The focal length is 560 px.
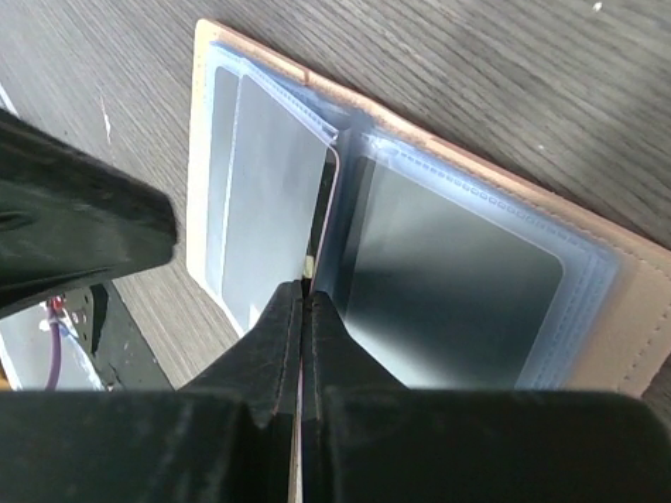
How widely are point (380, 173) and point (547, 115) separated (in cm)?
4.1

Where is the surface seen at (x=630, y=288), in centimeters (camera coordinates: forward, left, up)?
(9.8, -5.1, -0.6)

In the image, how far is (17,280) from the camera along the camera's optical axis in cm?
13.6

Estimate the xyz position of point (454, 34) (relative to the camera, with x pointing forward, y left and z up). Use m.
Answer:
(0.113, -0.024, 0.045)

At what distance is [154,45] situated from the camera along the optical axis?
0.700 feet

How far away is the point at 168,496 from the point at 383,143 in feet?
0.35

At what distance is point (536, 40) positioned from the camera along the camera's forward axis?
0.331 feet

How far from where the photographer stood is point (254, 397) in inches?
3.02

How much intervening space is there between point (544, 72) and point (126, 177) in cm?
10.2

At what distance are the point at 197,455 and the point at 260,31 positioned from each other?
14.9cm

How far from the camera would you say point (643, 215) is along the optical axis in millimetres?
95

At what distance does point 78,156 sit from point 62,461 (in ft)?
0.39

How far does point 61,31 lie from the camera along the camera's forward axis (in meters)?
0.29

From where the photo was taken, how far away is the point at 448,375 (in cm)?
13.2

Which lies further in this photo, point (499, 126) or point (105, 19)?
point (105, 19)

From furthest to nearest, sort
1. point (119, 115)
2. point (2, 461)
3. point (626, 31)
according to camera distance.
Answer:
point (119, 115)
point (626, 31)
point (2, 461)

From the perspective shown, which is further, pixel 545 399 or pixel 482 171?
pixel 482 171

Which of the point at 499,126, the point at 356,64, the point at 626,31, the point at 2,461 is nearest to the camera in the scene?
the point at 2,461

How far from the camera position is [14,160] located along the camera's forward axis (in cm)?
11.7

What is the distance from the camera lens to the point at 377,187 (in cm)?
13.4

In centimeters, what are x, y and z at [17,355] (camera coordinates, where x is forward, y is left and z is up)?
(65.3, 38.4, -12.6)

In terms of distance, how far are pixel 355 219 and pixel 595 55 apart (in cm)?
6.7

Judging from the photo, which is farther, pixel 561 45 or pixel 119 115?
pixel 119 115
